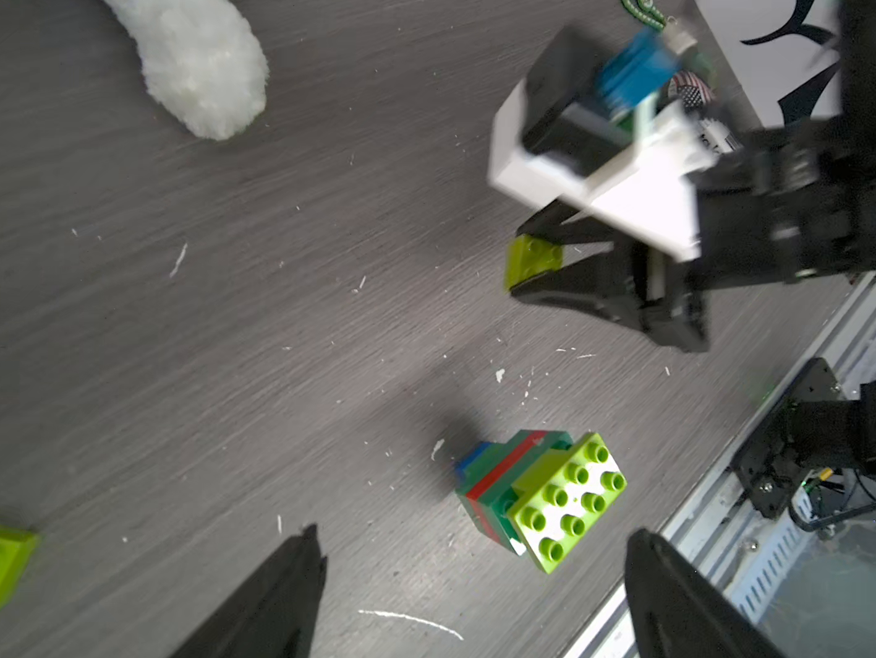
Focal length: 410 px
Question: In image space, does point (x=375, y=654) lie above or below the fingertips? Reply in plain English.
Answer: In the image, point (x=375, y=654) is below the fingertips.

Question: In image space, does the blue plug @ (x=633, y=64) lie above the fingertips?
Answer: Yes.

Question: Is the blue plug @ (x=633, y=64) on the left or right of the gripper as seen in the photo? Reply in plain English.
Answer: For alignment with the blue plug @ (x=633, y=64), the direction of travel is right.

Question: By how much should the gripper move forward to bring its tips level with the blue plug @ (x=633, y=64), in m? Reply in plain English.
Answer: Looking down the gripper's axis, the fingertips are behind the blue plug @ (x=633, y=64) by 0.077 metres.

